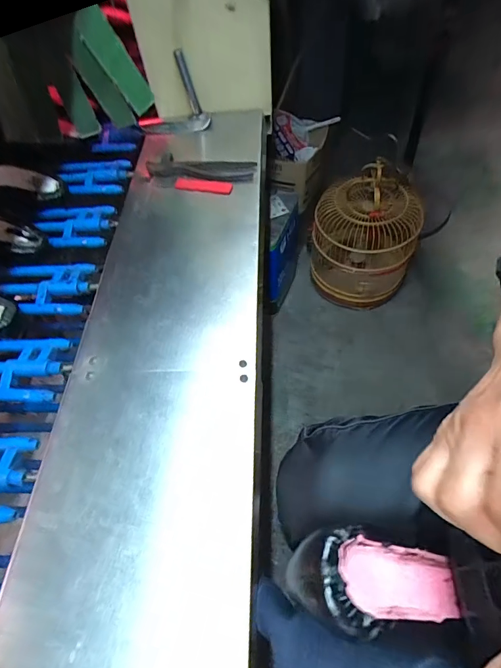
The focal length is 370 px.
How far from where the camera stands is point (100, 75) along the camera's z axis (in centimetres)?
66.1

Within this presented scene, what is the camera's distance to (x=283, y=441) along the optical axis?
1.129m

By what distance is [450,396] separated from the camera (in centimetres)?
122.1

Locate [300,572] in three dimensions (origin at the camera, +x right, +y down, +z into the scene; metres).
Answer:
(0.035, 0.166, 0.259)

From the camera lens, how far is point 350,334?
1.341 meters

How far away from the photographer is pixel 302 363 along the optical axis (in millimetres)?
1289

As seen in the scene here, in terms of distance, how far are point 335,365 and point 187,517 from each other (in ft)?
3.219

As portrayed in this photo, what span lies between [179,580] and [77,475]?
152 millimetres

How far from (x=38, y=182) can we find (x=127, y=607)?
0.695 m

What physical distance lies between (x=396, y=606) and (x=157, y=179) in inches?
27.05

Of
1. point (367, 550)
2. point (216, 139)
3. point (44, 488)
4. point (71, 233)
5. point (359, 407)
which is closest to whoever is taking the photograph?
point (367, 550)

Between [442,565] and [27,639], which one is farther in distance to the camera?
[27,639]

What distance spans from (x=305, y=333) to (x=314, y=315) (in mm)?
95

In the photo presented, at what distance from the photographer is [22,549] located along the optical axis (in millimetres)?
361

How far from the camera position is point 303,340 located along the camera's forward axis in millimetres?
1333

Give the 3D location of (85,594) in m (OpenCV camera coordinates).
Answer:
(-0.150, 0.237, 0.338)

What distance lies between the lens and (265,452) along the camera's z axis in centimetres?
110.7

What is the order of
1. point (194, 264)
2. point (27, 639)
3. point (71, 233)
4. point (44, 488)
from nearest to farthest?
point (27, 639) → point (44, 488) → point (194, 264) → point (71, 233)

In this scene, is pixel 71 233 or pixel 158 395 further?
pixel 71 233

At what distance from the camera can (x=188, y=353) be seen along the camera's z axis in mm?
466

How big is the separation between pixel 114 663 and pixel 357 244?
4.141 feet

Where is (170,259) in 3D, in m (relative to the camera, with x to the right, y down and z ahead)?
(-0.120, -0.112, 0.559)

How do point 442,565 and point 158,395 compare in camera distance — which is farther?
point 158,395
